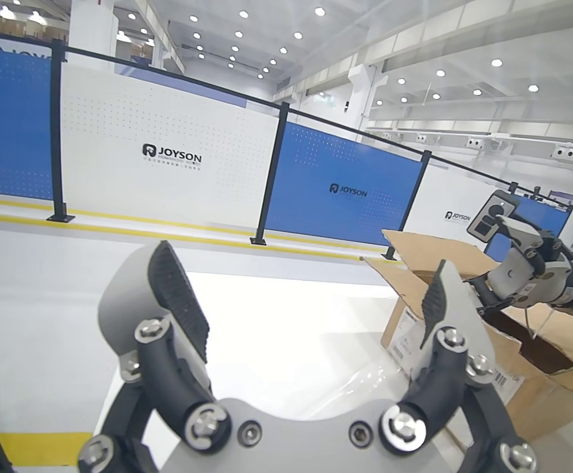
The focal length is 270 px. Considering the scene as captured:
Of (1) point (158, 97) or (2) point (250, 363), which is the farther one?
(1) point (158, 97)

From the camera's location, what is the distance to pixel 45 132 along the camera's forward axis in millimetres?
1780

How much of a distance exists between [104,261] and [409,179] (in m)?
2.586

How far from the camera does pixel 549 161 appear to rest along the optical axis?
616.7 centimetres

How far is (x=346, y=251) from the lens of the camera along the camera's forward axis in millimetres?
2693

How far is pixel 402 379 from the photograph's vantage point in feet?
1.367

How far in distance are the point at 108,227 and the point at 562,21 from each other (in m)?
9.766

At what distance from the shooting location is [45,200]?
1926mm

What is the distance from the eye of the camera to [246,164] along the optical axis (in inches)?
86.30

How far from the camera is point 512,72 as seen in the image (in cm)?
696.3

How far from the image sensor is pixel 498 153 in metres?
7.043

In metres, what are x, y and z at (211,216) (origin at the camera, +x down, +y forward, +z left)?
(-0.172, 2.303, 0.632)

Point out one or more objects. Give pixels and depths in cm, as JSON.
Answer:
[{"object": "fence", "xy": [343, 194], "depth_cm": 246.7}]

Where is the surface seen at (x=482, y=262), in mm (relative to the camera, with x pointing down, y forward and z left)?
(59, 569, -450)

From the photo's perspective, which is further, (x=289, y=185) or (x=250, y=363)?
(x=289, y=185)

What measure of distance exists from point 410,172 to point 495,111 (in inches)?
305.53

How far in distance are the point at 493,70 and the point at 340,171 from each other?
342.41 inches
